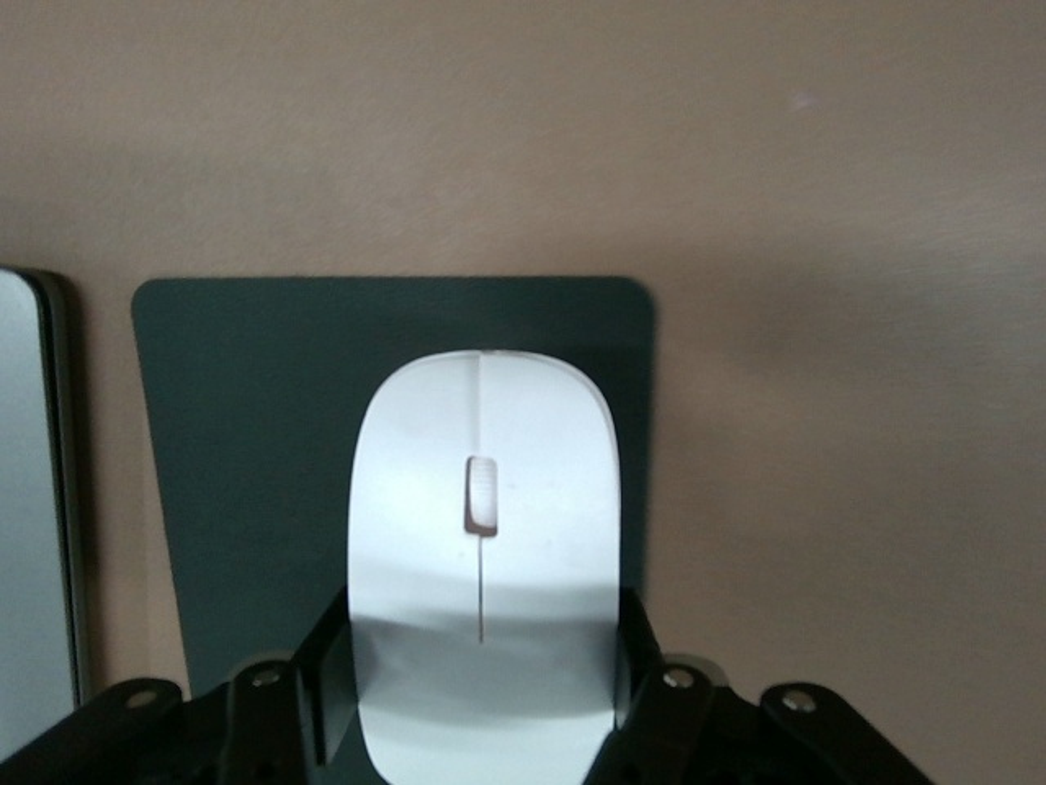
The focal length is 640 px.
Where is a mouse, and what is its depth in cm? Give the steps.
Location: (484, 491)
Endpoints: (347, 567), (618, 567)
Apparent size = 618 − 347 = 271 px
Physical size ≈ 5.6 cm
Depth = focal length × physical size / apparent size = 640 × 5.6 / 271 = 13.2 cm
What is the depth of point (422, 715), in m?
0.137
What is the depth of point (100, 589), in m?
0.227
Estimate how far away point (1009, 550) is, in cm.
19.2
